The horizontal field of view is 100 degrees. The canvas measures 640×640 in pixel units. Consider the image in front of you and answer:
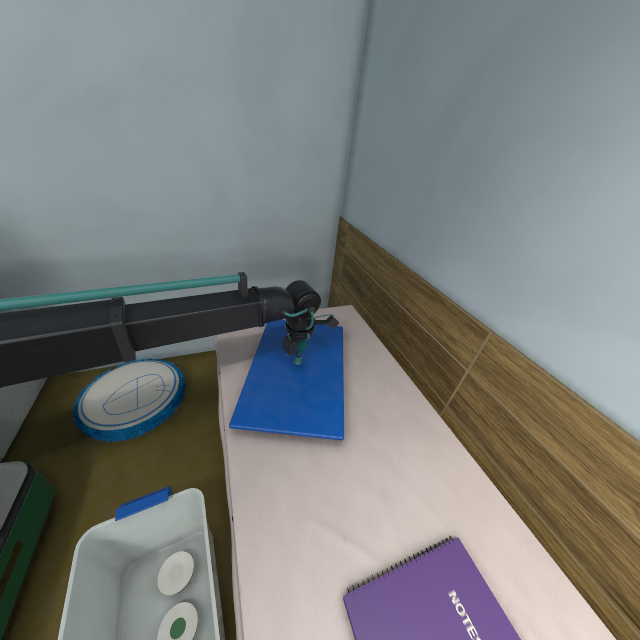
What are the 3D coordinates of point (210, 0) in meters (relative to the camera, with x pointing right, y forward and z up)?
(-0.278, 0.683, 0.812)

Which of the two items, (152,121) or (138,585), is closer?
(138,585)

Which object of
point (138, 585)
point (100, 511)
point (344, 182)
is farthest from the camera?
point (344, 182)

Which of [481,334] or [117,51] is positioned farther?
[117,51]

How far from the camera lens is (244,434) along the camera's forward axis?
1.859 feet

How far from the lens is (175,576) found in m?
0.66

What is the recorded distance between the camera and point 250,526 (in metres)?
0.44

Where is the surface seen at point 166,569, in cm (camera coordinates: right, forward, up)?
(-37.9, 66.4, -61.6)

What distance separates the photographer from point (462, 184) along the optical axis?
0.58 m

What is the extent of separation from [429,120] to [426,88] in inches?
2.88

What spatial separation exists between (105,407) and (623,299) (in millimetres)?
1343

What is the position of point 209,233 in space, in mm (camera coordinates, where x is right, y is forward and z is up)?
(-414, 1006, 324)

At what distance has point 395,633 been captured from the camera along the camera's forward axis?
0.35m

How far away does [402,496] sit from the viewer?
49.8 centimetres

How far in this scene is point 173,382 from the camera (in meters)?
1.06

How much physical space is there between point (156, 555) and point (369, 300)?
96.8cm

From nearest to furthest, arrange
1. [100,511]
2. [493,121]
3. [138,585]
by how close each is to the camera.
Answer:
[493,121] → [138,585] → [100,511]

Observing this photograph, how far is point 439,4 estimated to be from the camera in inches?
22.60

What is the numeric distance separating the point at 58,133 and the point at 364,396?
3.534 feet

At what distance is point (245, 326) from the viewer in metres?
0.52

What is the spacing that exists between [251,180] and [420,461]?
0.99 m

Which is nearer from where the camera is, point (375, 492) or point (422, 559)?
point (422, 559)

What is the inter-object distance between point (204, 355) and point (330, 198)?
91.6cm
